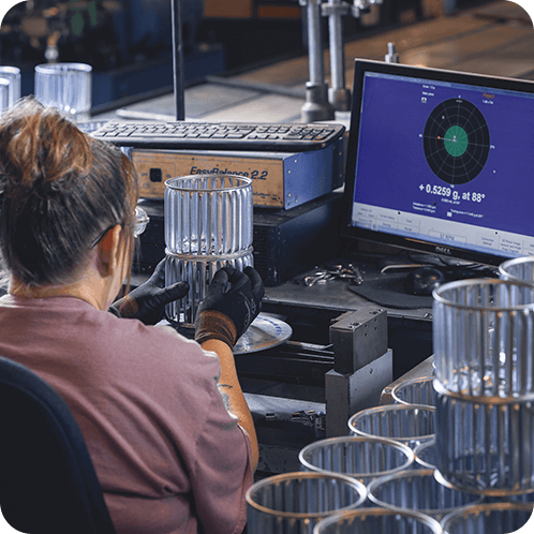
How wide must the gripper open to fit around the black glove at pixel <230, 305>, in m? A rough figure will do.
About 0.08 m, judging by the image.
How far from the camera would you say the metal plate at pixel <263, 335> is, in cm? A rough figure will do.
The depth is 217 cm.
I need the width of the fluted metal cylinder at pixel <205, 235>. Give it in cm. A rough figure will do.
The fluted metal cylinder at pixel <205, 235>: about 14 cm.
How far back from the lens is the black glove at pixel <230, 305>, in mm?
Estimated at 2034 mm.
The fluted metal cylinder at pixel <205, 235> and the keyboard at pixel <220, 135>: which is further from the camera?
the keyboard
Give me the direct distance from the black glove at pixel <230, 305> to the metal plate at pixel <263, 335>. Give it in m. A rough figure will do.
About 0.15 m, straight-line.
